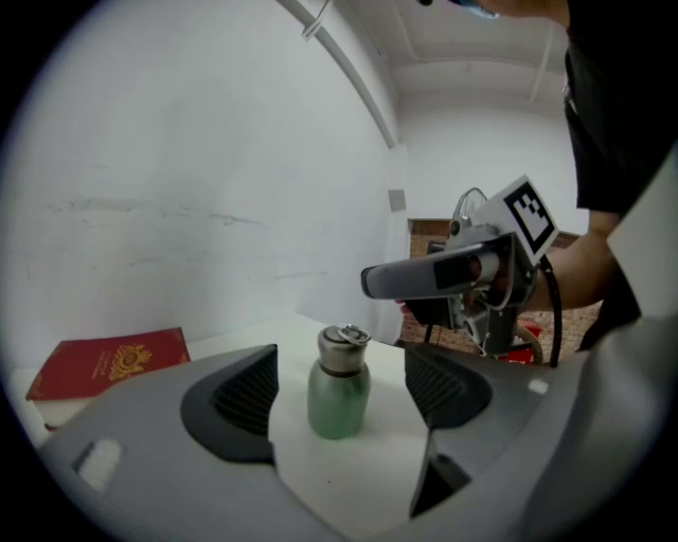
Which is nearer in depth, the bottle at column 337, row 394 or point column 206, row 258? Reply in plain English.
That's the bottle at column 337, row 394.
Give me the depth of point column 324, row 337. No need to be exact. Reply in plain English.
Maybe 14 centimetres.
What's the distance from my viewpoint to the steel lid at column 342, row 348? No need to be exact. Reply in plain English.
The steel lid at column 342, row 348 sits about 13 centimetres away.
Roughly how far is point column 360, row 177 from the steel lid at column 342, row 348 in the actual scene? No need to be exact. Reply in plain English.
They're about 97 centimetres apart.
